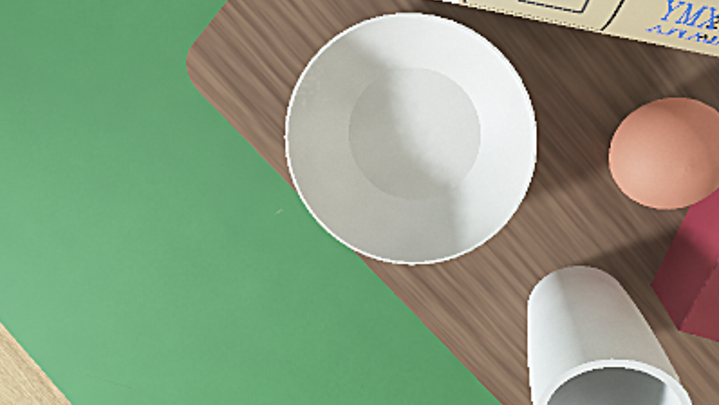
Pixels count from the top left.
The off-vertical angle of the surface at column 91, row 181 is 90 degrees.
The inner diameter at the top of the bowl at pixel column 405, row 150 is 10.1 centimeters.
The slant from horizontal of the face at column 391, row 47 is 40 degrees.
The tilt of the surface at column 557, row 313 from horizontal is 88 degrees.
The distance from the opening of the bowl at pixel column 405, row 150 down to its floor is 2.6 centimeters.
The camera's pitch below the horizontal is 67 degrees.
